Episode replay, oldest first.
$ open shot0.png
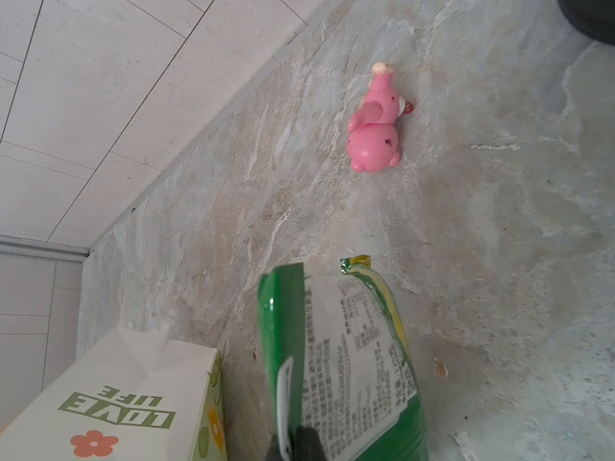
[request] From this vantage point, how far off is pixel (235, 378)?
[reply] ~34.0 centimeters.
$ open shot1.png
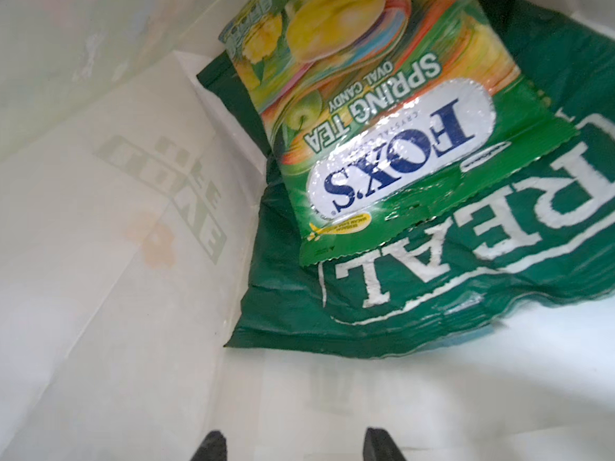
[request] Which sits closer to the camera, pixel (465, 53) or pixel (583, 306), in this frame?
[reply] Pixel (583, 306).
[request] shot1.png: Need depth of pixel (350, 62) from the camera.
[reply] ~18.7 centimeters.
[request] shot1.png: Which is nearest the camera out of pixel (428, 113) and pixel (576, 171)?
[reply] Pixel (576, 171).
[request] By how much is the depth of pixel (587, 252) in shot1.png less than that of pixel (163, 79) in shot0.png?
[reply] 28.8 centimeters.
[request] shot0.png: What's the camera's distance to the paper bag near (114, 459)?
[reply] ~20.2 centimeters.
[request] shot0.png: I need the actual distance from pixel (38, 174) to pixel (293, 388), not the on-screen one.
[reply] ~64.2 centimeters.
